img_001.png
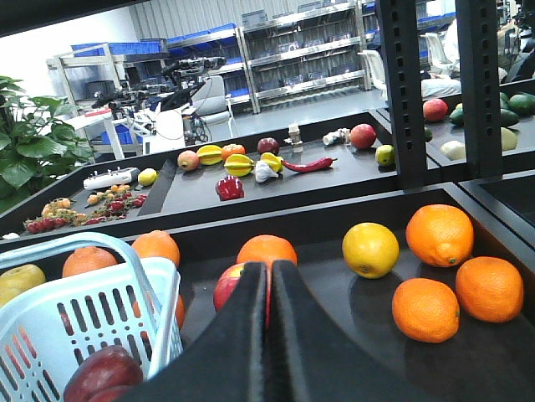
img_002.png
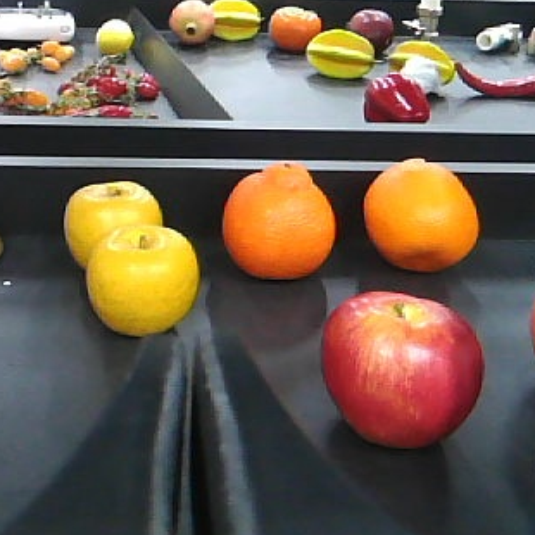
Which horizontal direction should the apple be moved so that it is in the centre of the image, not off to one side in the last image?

left

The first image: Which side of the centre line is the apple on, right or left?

right

